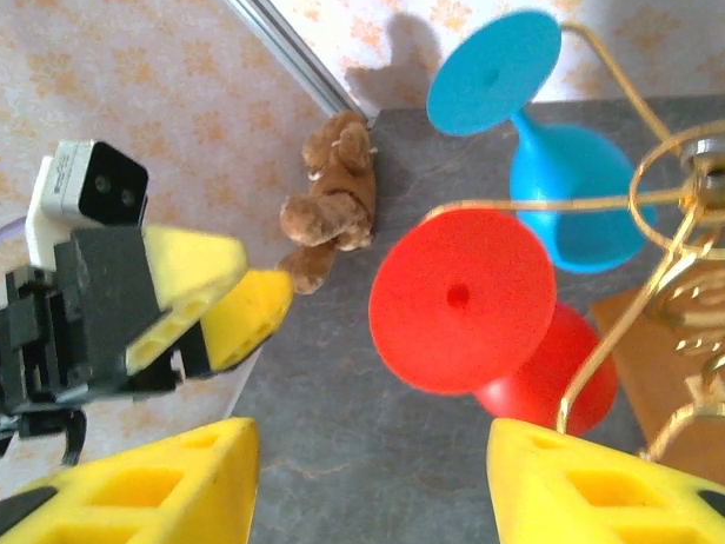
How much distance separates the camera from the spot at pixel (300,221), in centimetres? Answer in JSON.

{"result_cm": 55.3}

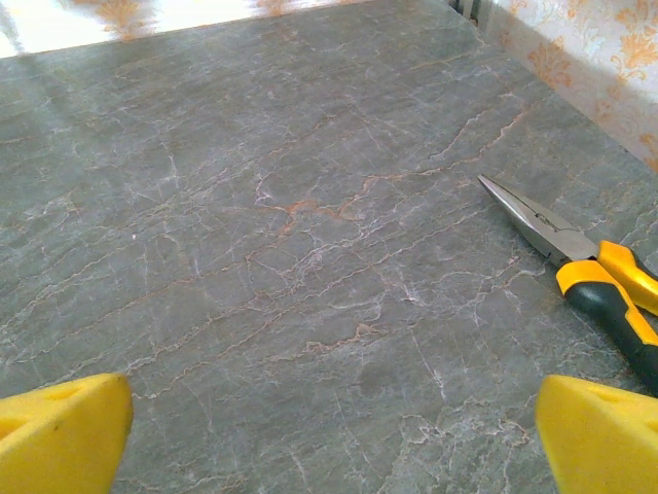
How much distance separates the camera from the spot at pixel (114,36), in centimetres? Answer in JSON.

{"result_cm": 37.0}

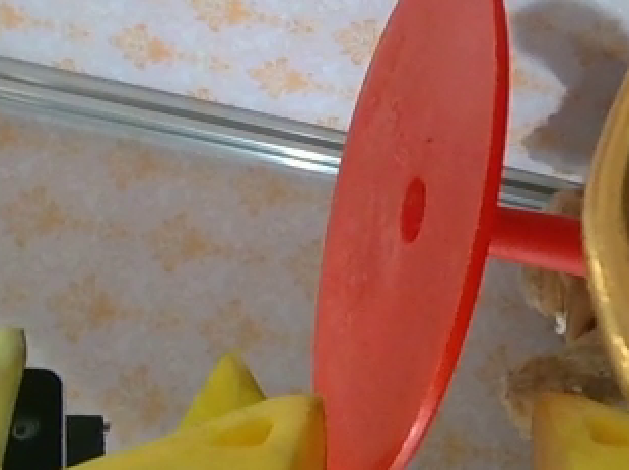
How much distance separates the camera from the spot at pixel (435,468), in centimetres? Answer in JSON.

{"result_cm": 68.1}

